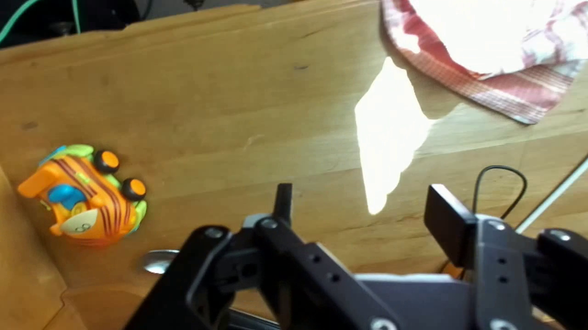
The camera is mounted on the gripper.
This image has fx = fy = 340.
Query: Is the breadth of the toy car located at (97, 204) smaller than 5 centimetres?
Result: No
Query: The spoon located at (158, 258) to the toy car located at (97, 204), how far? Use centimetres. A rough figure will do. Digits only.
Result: 11
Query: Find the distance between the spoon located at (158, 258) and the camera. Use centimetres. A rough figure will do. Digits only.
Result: 44
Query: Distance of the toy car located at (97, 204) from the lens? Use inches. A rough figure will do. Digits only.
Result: 14
